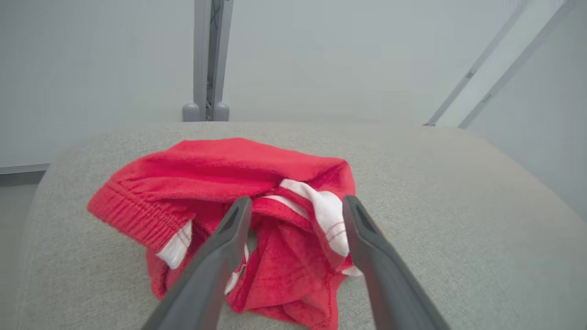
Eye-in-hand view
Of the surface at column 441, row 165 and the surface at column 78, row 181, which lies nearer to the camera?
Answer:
the surface at column 78, row 181
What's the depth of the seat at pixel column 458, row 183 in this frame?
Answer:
374 mm
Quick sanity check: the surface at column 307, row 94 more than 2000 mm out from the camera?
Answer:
no
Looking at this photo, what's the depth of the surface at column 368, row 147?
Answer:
373 mm
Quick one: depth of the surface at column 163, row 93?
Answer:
546 mm
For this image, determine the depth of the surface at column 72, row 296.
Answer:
150 mm
